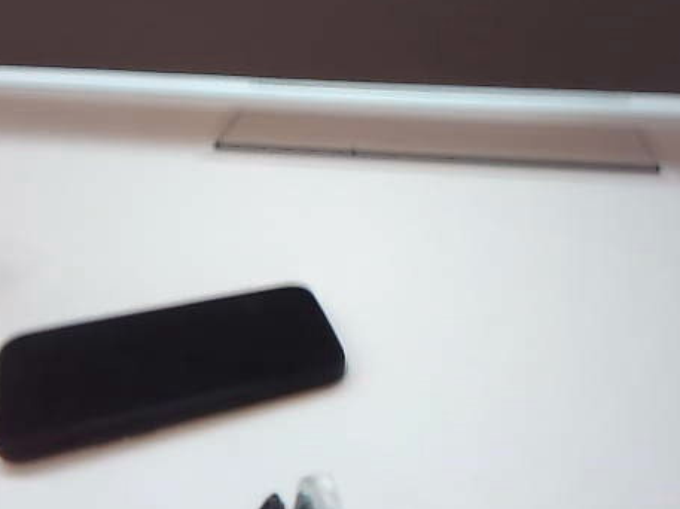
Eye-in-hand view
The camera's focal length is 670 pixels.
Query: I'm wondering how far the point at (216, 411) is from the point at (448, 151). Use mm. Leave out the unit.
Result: 340
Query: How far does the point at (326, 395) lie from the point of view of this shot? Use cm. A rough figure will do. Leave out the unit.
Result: 33
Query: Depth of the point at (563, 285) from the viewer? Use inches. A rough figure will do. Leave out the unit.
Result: 16
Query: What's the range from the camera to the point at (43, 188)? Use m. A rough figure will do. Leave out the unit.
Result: 0.53
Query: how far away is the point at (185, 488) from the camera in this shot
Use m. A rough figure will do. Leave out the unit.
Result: 0.29
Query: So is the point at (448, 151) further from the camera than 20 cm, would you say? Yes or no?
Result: Yes
